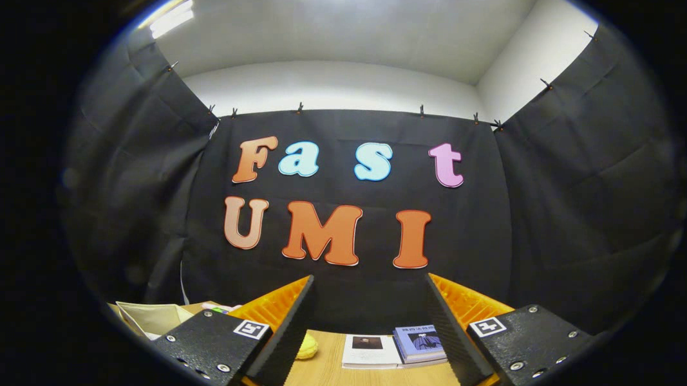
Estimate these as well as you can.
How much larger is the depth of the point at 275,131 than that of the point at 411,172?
28.4 centimeters.
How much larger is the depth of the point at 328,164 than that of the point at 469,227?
23.1 centimeters.
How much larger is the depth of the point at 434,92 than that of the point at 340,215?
91.6 centimeters.
